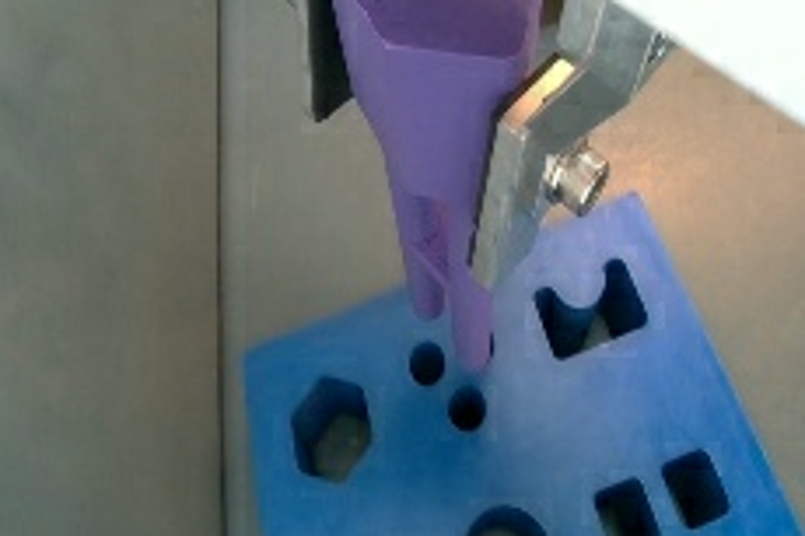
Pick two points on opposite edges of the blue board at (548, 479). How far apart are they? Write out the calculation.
Real size: about 23.1 cm
Edge pixels: (263, 514), (760, 454)
Size in pixels = sqrt((760 - 263)^2 + (514 - 454)^2) = 501 px
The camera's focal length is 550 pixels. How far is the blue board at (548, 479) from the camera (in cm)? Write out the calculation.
Distance = focal length * real size / size in pixels = 550 * 23.1 / 501 = 25.4 cm
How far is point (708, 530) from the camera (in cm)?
23.7
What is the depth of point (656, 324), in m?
0.27
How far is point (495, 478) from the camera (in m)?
0.26
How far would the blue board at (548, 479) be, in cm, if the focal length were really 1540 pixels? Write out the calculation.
Distance = focal length * real size / size in pixels = 1540 * 23.1 / 501 = 71.0 cm
